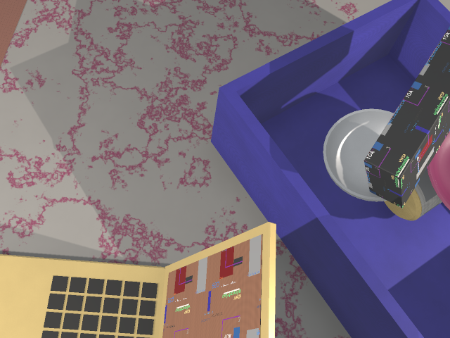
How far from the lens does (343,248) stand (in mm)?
527

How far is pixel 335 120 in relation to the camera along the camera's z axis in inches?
28.63

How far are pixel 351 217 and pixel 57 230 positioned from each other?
0.34 m

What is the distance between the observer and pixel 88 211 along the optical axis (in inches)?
25.37

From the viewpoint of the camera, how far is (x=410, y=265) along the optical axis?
651 millimetres

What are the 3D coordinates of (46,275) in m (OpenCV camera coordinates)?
(-0.190, 0.113, 0.596)

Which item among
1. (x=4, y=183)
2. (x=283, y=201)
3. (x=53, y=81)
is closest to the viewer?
(x=283, y=201)

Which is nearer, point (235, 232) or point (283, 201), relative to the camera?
point (283, 201)

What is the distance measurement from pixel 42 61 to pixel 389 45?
0.46 meters

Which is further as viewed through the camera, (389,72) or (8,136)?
(389,72)

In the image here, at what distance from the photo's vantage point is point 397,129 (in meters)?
0.53

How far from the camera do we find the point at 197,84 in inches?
28.91

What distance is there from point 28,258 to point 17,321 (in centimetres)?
6.6

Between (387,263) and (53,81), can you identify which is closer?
(387,263)

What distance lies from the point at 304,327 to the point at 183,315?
145 millimetres

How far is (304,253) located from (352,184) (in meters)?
0.10

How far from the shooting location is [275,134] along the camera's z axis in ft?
2.33

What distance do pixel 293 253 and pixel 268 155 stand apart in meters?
0.14

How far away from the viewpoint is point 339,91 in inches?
29.43

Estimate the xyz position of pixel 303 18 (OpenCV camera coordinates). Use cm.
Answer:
(11.2, -21.4, 80.0)

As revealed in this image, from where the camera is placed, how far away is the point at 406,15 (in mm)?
700

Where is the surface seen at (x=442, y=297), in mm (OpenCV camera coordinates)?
(248, 146, 639)

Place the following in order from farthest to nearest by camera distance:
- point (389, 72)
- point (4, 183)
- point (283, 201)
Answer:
1. point (389, 72)
2. point (4, 183)
3. point (283, 201)
